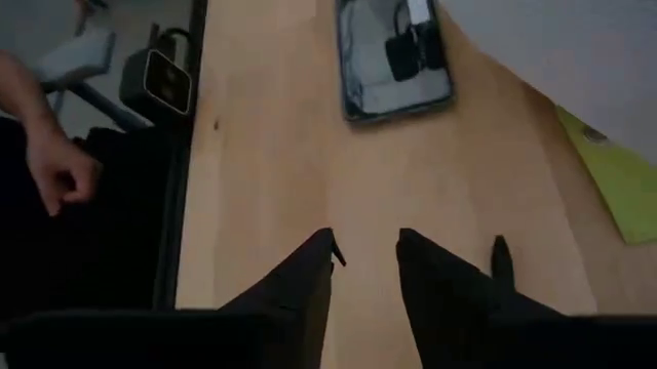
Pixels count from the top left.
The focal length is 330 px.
the spot at (274, 162) further from lens than the spot at (45, 138)
Write 1 for yes and 0 for no.
=> 0
Which lies at a shorter distance from the camera: the spot at (446, 104) or the spot at (609, 138)?
=> the spot at (609, 138)
So which is further, the spot at (211, 107) or the spot at (360, 173)?
=> the spot at (211, 107)
Is distance camera to the spot at (588, 125) smaller than 300 millimetres? Write 1 for yes and 0 for no.
=> 1
How far from the spot at (211, 107) is the spot at (588, 125) in millimeters?
=> roughly 268 millimetres
